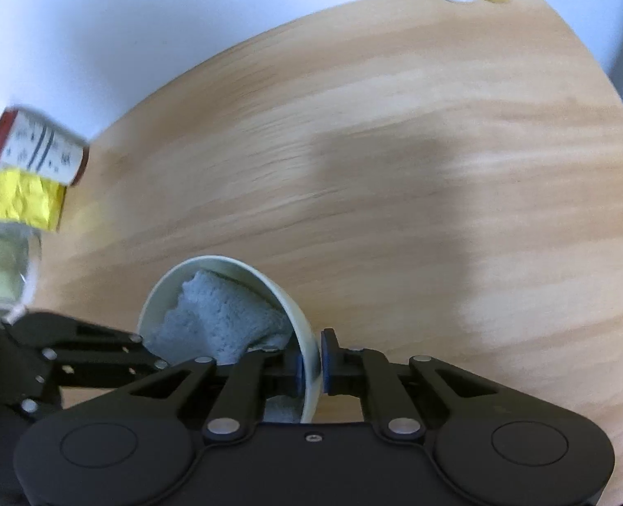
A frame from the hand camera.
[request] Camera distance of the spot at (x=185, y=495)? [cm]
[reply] 3.5
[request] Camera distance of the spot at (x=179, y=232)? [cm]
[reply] 26.7
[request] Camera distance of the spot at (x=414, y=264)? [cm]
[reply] 18.2
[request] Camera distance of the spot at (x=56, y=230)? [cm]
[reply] 41.1
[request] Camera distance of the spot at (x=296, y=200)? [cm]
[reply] 22.4
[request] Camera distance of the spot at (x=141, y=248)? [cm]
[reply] 28.7
